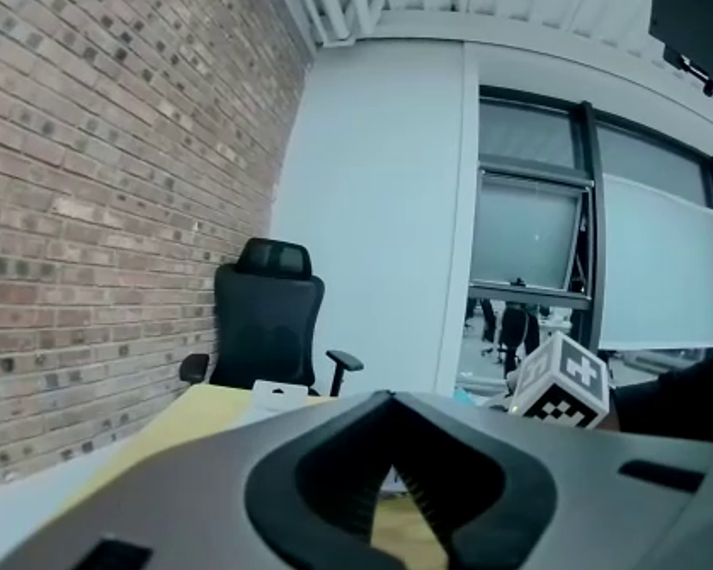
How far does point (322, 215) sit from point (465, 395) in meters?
1.322

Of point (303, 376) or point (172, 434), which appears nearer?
point (172, 434)

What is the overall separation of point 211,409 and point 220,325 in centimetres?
73.8

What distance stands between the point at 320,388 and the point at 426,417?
1.412m

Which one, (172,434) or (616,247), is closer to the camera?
(172,434)

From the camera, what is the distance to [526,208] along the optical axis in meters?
1.518

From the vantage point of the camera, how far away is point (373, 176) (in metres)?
1.347

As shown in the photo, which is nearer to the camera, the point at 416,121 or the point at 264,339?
the point at 264,339

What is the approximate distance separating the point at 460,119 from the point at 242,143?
1.194 meters

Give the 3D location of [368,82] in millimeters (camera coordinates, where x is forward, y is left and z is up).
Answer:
(1383, -47, 1301)

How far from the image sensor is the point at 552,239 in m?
1.487

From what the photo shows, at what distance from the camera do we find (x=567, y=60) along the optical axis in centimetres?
104.6

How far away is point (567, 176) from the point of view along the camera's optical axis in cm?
130.7

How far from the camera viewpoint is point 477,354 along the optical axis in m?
1.591

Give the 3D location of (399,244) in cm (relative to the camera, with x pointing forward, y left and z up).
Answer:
(130.3, -21.8, 21.2)

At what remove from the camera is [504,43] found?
1.139 metres

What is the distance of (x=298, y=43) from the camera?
1261 millimetres
